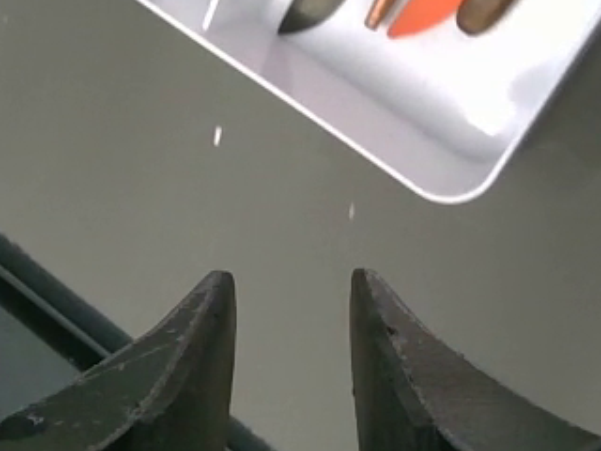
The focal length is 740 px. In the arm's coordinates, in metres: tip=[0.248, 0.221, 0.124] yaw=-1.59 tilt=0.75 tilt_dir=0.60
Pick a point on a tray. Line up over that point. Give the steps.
Tray: at (436, 104)
Where the gripper would land: (419, 189)
Gap right in the image ≈ -0.006 m (as if seen from straight overhead; perspective puts the point's pixel right of the landing spot)
Gap up in the image ≈ 0.020 m
Image right, in the arm's axes = (cos(yaw), sin(yaw)) = (cos(-1.59), sin(-1.59)) = (-0.019, -1.000)
Image up, in the arm's axes = (-sin(yaw), cos(yaw)) = (1.000, -0.019)
Move = gap right × image right + gap up × image up = -0.006 × (-0.019, -1.000) + 0.020 × (1.000, -0.019) = (0.020, 0.006) m
New position = tip + move = (0.248, 0.221) + (0.020, 0.006) = (0.268, 0.227) m
Length of the move = √(0.020² + 0.006²) = 0.021 m
Already lined up (within 0.02 m)? 0.021 ≥ 0.02, so no
